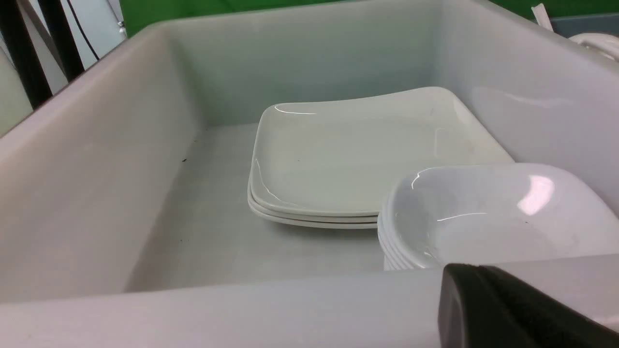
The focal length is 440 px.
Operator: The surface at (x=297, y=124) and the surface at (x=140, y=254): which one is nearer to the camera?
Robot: surface at (x=140, y=254)
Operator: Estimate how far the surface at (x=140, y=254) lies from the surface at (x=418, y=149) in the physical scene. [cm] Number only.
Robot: 28
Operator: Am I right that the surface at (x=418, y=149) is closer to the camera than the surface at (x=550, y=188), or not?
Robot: no
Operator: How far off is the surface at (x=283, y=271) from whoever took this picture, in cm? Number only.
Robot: 34
